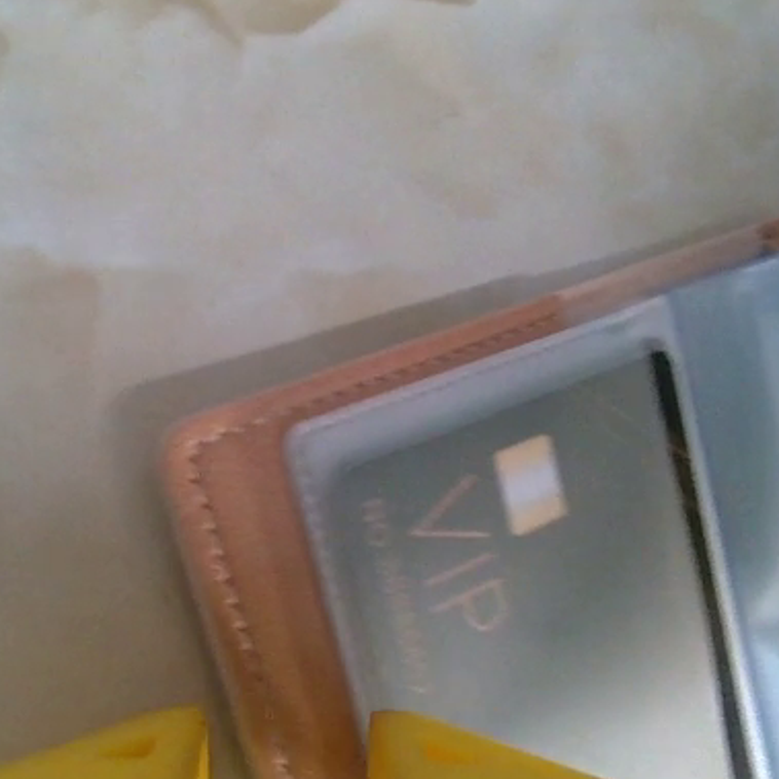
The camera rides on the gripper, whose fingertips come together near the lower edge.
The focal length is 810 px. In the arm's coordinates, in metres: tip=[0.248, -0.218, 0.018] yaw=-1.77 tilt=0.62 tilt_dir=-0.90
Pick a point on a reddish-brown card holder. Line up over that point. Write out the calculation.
Reddish-brown card holder: at (255, 634)
Spot straight below the gripper: (285, 747)
Offset right in the picture ≈ -0.004 m
Offset up in the picture ≈ 0.014 m
Picture right, in the arm's axes = (cos(yaw), sin(yaw)) = (cos(-1.77), sin(-1.77)) = (-0.198, -0.980)
Picture up, in the arm's axes = (-sin(yaw), cos(yaw)) = (0.980, -0.198)
Move = offset right × picture right + offset up × picture up = -0.004 × (-0.198, -0.980) + 0.014 × (0.980, -0.198) = (0.015, 0.001) m
New position = tip + move = (0.248, -0.218) + (0.015, 0.001) = (0.263, -0.217) m
Distance to move = √(0.015² + 0.001²) = 0.015 m
Already lined up (within 0.02 m)? 0.015 < 0.02, so yes
